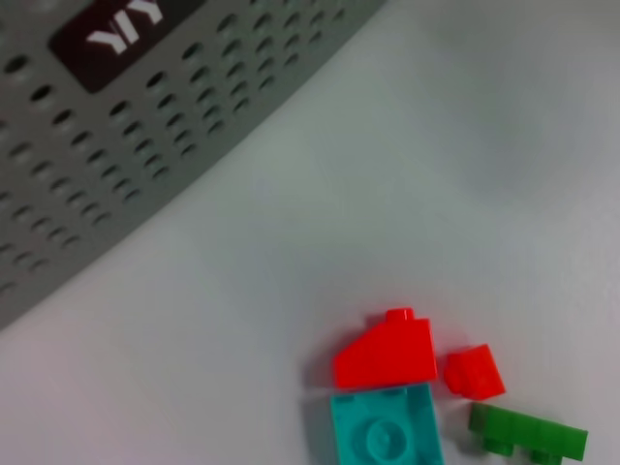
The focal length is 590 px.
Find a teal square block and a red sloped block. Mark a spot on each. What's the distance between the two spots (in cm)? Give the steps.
Teal square block: pixel (386, 426), depth ≈ 18.7 cm
Red sloped block: pixel (394, 354), depth ≈ 18.7 cm
Offset across the image ≈ 2.3 cm
Depth offset = 18.7 − 18.7 = 0.0 cm
Total distance = √(offset across the image² + depth offset²) = √(2.3² + 0.0²) = 2.3 cm
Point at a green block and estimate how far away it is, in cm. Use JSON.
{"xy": [505, 428], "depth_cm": 18.4}
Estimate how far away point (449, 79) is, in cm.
22.0
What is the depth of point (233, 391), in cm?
19.4
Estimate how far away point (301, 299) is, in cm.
20.1
